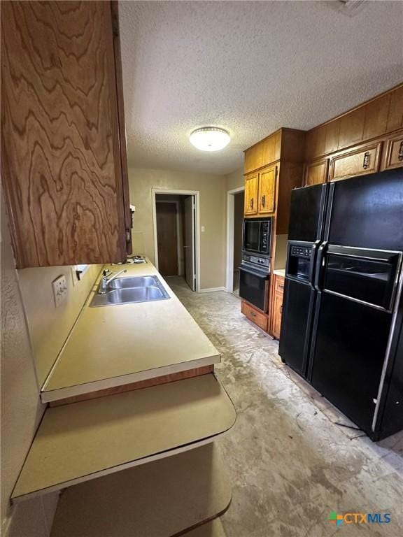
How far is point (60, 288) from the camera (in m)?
1.026
